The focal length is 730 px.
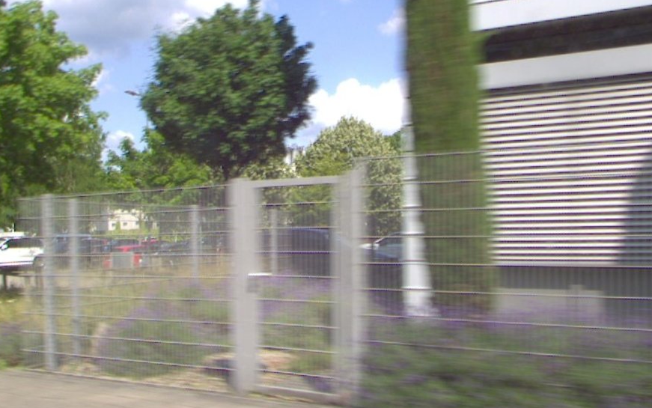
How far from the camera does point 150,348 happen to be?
25.4ft

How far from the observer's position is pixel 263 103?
1432 cm

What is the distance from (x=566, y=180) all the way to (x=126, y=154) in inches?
919

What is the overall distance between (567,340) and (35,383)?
4.99 metres

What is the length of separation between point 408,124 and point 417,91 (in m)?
0.28

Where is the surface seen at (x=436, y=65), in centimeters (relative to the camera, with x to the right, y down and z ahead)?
(87, -106, 607)

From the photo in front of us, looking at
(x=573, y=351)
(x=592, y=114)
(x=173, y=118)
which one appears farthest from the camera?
(x=173, y=118)

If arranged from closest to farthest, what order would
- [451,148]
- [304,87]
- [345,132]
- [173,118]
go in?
1. [451,148]
2. [173,118]
3. [304,87]
4. [345,132]

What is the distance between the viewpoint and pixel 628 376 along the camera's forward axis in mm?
4988

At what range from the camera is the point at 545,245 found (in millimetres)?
8058

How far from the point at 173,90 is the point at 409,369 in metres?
10.6

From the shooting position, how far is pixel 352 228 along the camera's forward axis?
19.6 ft

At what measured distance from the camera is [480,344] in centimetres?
550

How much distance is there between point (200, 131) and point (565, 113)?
7.67 metres

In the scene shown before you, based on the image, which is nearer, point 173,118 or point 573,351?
point 573,351

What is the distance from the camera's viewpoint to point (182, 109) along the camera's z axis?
14.2 metres

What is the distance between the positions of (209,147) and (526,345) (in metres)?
12.2

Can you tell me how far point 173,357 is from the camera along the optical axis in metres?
7.55

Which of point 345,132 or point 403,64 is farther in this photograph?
point 345,132

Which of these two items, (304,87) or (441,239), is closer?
(441,239)

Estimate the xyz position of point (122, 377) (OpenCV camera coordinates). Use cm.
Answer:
(-213, 174, 742)

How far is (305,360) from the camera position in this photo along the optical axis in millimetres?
7535

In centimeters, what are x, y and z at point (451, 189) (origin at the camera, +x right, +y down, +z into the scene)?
(98, -11, 600)
